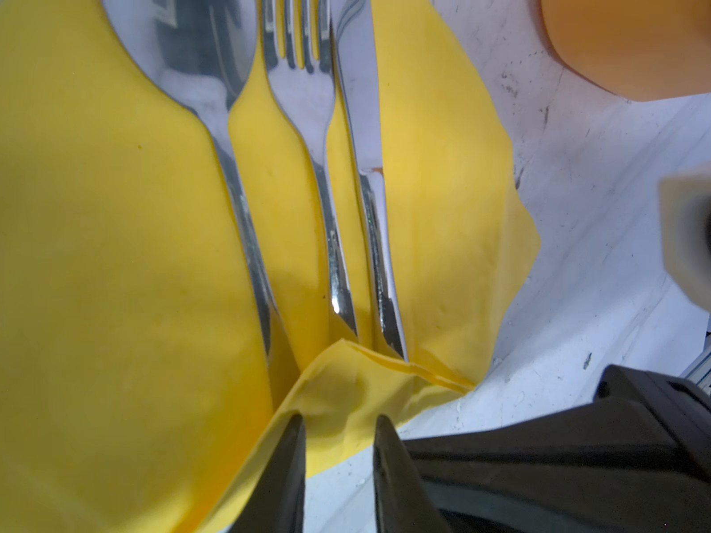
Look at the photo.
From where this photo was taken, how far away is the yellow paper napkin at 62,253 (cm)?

7.0 cm.

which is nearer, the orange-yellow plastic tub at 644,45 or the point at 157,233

The point at 157,233.

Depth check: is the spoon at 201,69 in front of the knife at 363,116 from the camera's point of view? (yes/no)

Yes.

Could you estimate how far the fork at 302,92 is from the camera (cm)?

9.4 cm.

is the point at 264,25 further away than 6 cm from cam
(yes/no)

Yes.

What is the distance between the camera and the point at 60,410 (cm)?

7.4 cm.

